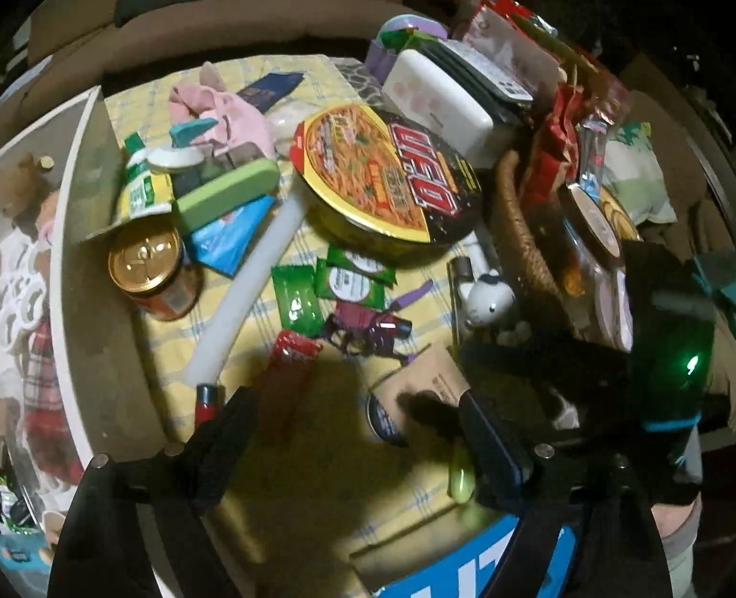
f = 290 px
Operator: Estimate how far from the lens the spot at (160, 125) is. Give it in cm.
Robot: 22.4
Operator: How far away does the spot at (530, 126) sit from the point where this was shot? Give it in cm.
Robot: 23.8
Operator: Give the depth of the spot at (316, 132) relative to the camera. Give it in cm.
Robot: 20.5
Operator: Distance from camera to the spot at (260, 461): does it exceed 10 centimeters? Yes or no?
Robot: yes
